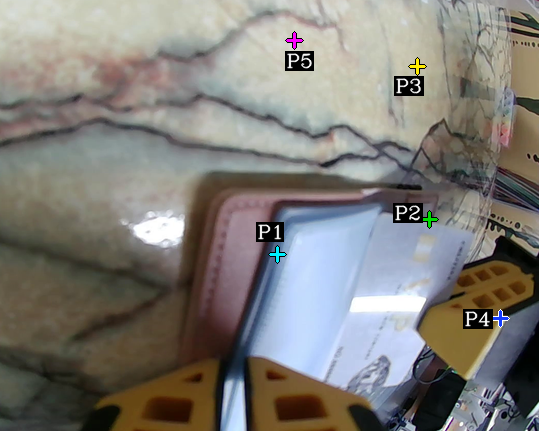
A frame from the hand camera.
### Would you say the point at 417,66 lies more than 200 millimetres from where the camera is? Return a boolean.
False

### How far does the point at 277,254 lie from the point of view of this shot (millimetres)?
82 millimetres.

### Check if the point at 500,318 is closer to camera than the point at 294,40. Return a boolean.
False

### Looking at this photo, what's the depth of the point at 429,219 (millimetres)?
168 millimetres.

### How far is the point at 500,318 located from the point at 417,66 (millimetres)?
114 millimetres.

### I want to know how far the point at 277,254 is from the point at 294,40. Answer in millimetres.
52 millimetres.

